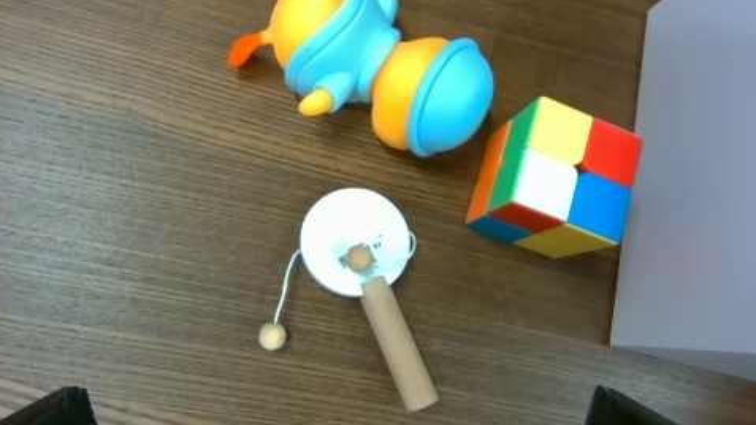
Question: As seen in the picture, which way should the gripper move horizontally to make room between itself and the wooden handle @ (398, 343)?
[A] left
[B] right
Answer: A

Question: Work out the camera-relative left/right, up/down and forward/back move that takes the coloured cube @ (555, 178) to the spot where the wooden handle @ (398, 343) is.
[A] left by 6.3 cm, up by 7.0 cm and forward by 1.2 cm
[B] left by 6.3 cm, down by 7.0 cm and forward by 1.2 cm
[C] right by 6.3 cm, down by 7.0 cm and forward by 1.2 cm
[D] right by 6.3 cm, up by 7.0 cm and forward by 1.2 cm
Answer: B

